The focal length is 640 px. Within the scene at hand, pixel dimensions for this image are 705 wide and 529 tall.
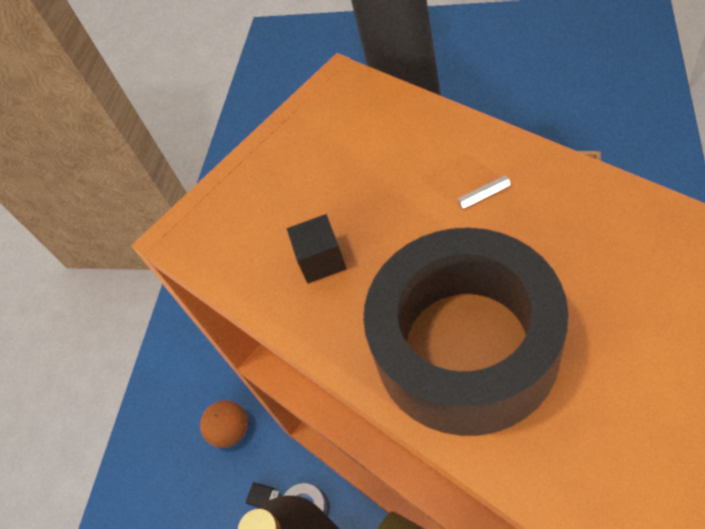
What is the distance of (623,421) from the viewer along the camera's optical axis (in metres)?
0.36

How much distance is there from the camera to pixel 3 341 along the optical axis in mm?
2155

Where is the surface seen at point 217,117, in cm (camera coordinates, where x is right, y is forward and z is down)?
(-54.0, 258.0, -59.2)

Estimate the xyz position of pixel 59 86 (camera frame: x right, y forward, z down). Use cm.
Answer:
(-68.3, 151.3, -41.5)

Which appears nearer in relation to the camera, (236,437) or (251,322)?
(251,322)

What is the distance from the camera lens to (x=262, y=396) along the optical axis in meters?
0.73

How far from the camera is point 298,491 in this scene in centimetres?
79.6

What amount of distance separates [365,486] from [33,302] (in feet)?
5.97

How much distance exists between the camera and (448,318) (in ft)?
1.36

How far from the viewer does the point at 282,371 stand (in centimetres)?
65.6

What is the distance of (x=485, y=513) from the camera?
0.55 metres

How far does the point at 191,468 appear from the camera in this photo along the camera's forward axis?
0.86m

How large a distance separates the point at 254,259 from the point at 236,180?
8.3 cm

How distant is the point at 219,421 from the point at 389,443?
31.4cm

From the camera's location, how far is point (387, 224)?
46.6cm

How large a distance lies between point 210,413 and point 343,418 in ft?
0.94

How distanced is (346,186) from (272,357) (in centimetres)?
24.7

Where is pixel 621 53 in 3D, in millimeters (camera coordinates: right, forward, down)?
(487, 1138, -383)

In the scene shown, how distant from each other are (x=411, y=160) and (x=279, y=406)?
404mm
